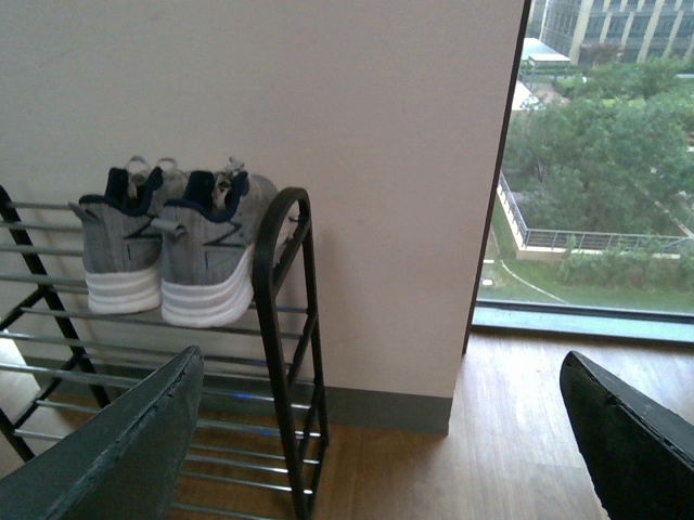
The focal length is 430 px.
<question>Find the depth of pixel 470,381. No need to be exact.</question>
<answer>Roughly 103 cm.</answer>
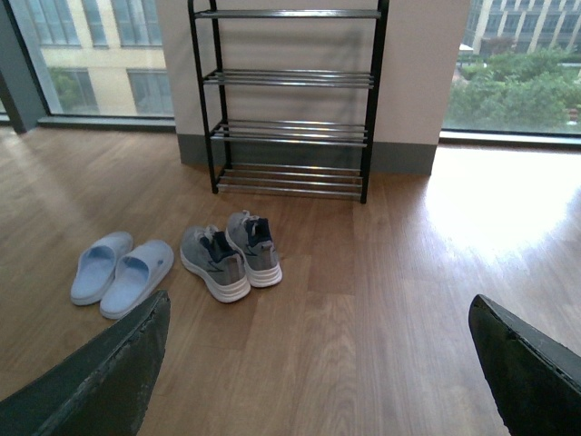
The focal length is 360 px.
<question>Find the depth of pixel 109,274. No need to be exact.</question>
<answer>Roughly 81 cm.</answer>
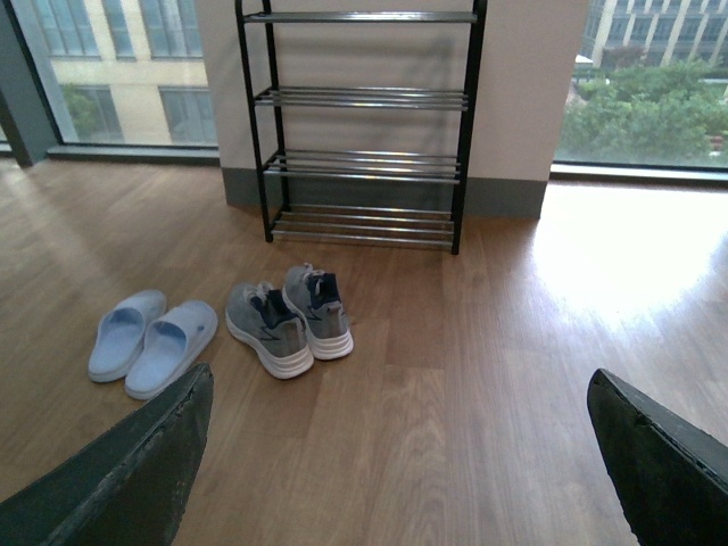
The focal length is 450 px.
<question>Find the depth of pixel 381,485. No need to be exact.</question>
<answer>Roughly 62 cm.</answer>
